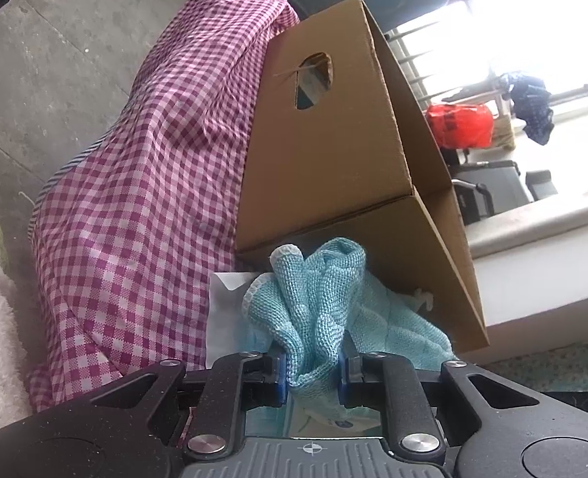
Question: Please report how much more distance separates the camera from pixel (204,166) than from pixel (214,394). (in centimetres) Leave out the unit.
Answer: 14.5

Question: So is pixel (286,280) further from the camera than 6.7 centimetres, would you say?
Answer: yes

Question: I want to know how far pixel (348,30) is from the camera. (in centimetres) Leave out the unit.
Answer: 27.6

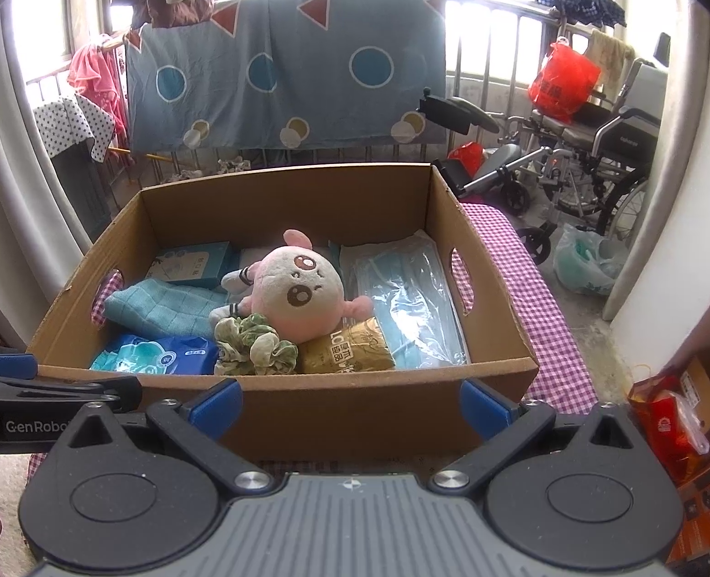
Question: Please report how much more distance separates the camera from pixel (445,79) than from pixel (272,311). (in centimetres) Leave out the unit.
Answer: 107.9

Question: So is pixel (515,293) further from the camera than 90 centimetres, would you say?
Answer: no

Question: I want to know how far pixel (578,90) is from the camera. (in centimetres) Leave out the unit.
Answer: 89.2

